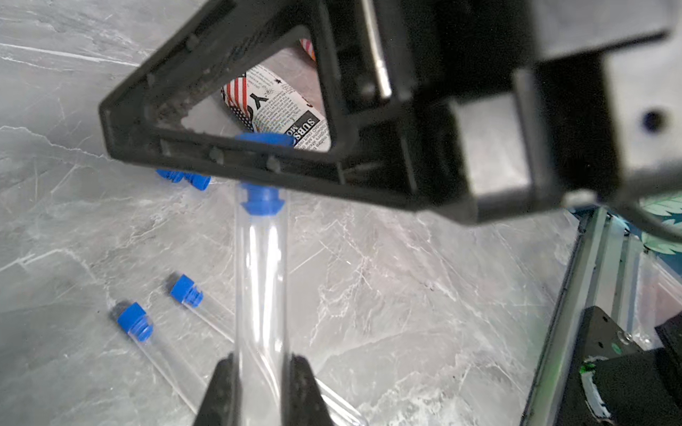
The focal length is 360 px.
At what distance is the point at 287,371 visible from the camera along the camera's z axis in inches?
3.60

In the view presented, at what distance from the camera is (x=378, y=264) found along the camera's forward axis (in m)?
0.350

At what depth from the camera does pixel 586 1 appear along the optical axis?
49 millimetres

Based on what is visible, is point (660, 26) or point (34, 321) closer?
point (660, 26)

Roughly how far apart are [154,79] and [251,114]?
0.852ft

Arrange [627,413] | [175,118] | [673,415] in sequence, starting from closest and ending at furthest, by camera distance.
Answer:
[175,118], [673,415], [627,413]

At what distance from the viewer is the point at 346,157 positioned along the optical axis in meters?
0.074

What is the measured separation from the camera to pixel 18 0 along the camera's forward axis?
27.8 centimetres

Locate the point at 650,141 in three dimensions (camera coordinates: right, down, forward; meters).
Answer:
(0.037, -0.009, 0.052)

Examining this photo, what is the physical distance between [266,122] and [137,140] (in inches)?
10.02

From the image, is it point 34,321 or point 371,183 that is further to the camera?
point 34,321

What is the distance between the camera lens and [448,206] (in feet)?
0.224

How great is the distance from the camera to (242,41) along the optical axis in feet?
0.267

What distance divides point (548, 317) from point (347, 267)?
238 millimetres

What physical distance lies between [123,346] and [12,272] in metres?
0.083

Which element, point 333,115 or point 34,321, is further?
point 34,321

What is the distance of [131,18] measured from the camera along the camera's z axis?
34.1 cm

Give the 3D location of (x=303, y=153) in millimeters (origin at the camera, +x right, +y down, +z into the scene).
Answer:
(-8, -12, 77)

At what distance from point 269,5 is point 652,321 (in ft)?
1.970

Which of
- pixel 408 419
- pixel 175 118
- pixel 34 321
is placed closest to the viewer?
pixel 175 118

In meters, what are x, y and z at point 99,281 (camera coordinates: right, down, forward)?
(-0.161, 0.044, 0.218)

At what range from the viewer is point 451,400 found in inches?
12.70

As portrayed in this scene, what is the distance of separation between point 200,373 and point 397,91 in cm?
22.6
